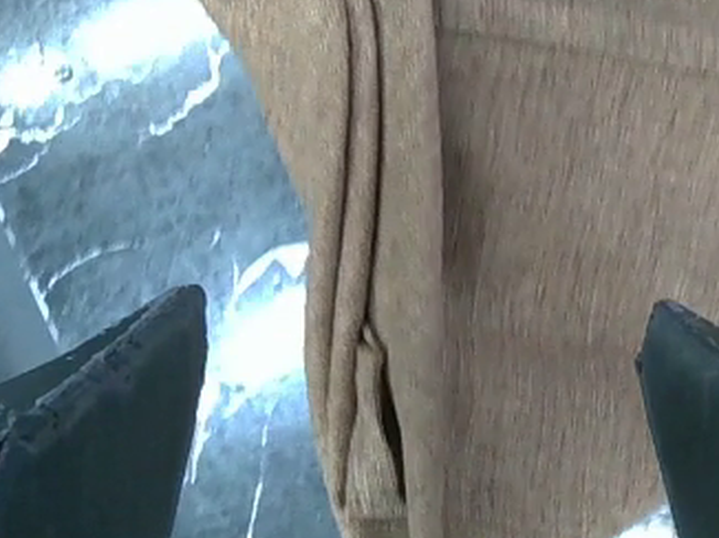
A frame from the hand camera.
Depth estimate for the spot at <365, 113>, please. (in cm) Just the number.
17.7
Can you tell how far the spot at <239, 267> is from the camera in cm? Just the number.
22.0
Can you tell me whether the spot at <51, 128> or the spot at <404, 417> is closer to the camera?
spot at <404, 417>
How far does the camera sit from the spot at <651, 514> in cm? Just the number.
21.5
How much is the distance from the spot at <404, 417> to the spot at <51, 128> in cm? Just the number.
11.8
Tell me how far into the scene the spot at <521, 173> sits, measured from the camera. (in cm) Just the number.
20.2
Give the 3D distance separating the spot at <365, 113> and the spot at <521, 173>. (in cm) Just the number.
4.6
